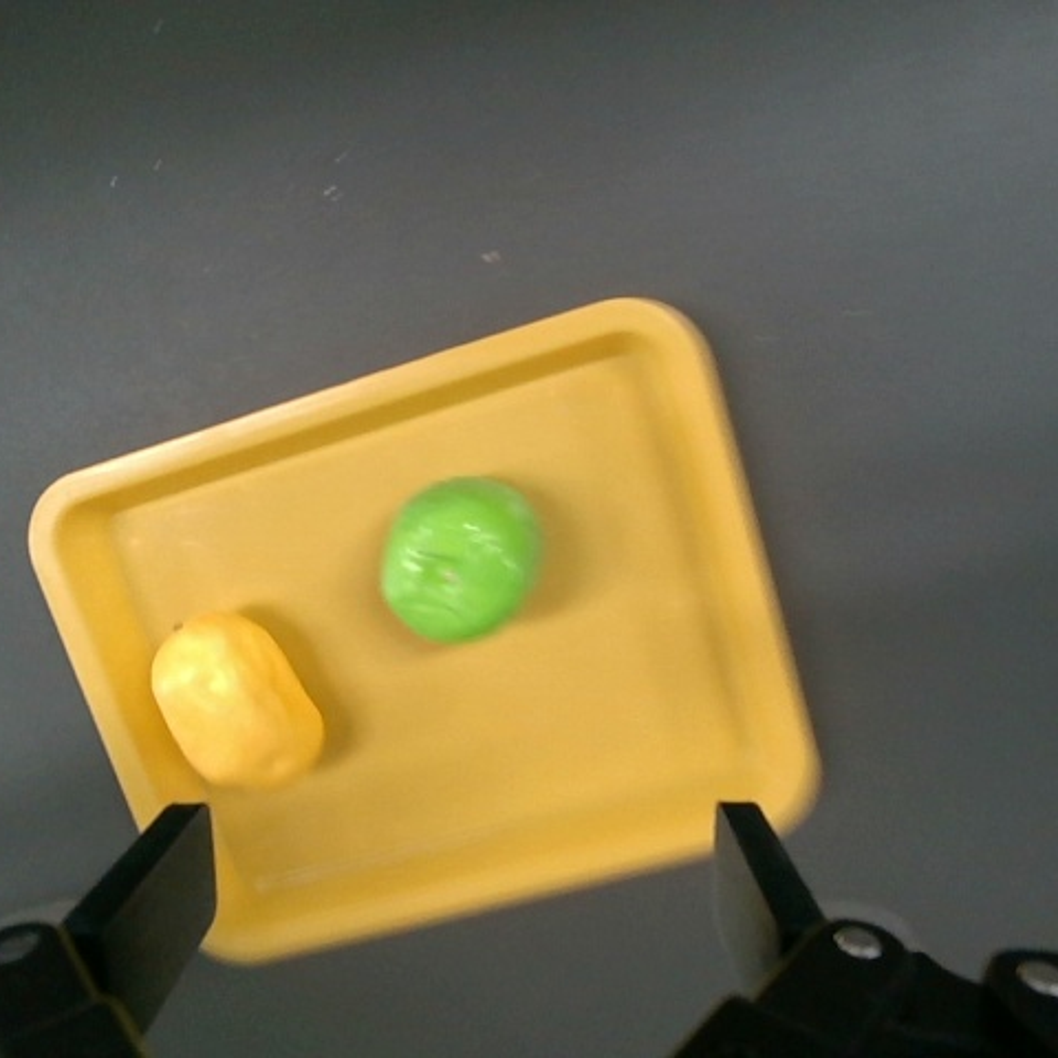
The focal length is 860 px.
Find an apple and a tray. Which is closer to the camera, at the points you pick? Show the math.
Apple: pixel (461, 560), depth ≈ 34.6 cm
Tray: pixel (631, 662), depth ≈ 42.1 cm
Comparison: 34.6 < 42.1
Closer: apple
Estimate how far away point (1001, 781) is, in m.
0.42
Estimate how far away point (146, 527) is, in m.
0.42
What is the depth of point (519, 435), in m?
0.41
